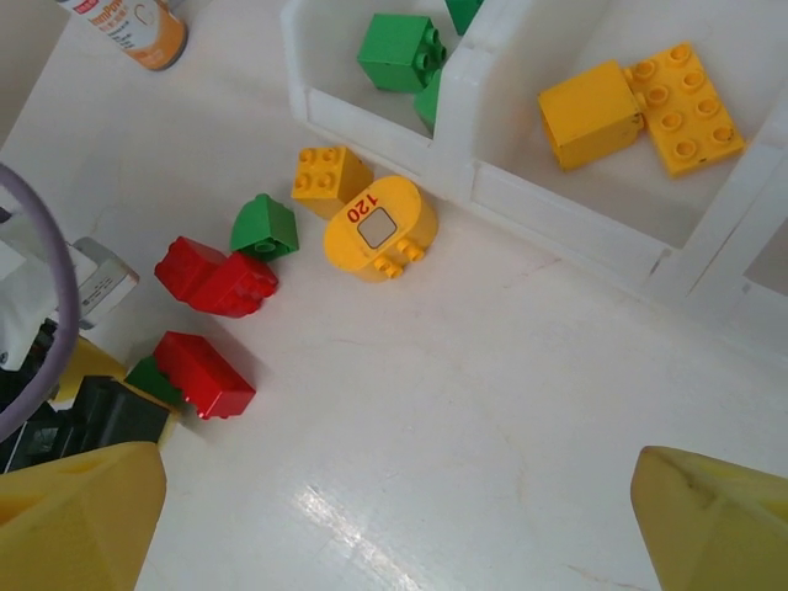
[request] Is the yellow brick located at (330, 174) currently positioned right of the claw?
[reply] Nope.
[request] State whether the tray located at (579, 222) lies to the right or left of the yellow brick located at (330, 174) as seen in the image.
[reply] Right.
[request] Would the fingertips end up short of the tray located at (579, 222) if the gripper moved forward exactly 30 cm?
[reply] Nope.
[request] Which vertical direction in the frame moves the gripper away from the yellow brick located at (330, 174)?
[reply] Down.
